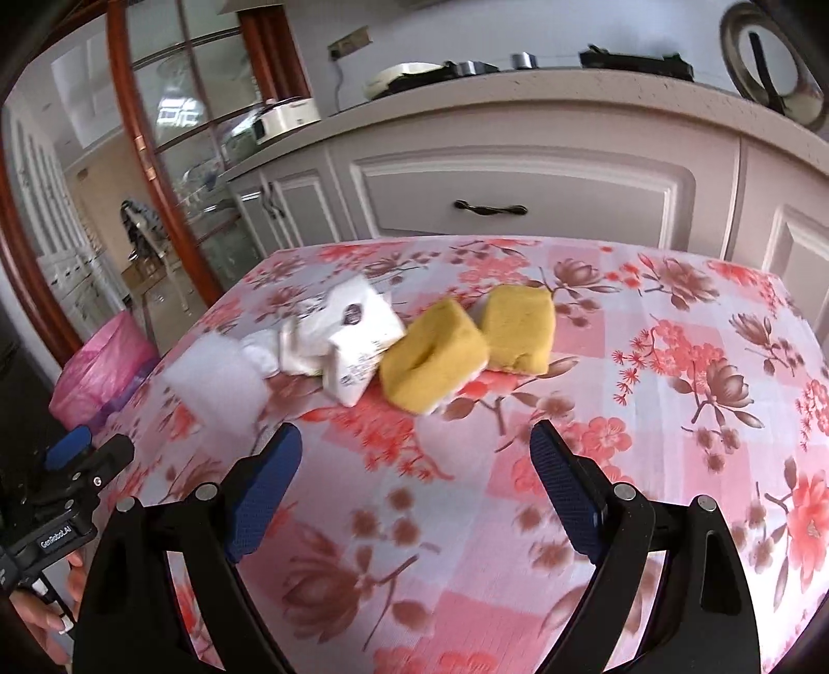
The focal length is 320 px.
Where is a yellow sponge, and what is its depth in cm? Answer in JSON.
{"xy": [441, 352], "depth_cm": 17.5}
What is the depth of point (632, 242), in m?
0.345
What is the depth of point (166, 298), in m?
2.630
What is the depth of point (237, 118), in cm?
105.3
